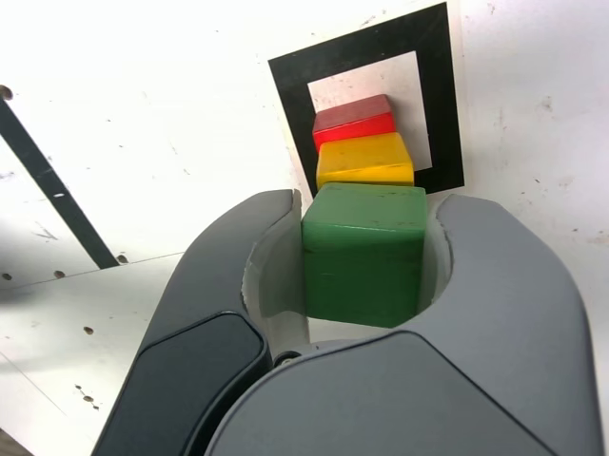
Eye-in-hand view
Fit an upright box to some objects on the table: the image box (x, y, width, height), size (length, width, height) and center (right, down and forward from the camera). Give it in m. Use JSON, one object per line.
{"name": "red block", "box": [313, 95, 83, 58], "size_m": [0.040, 0.012, 0.041], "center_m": [0.026, -0.060, 0.202]}

